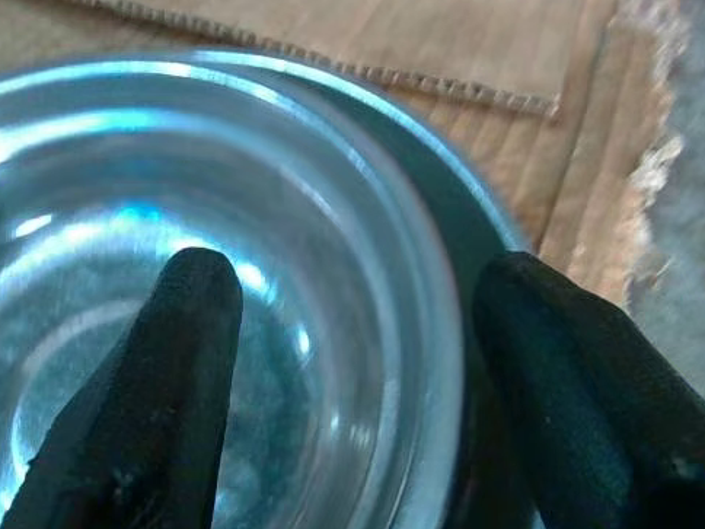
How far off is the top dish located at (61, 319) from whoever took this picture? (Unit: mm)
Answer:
It's about 141 millimeters away.
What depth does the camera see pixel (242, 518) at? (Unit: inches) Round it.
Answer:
Around 5 inches.
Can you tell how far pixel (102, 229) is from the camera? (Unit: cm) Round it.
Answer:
Approximately 15 centimeters.
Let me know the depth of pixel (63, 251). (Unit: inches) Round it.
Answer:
6 inches or so.
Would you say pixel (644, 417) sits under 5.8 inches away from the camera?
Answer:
yes
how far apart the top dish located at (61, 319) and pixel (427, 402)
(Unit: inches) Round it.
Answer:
Approximately 4 inches.
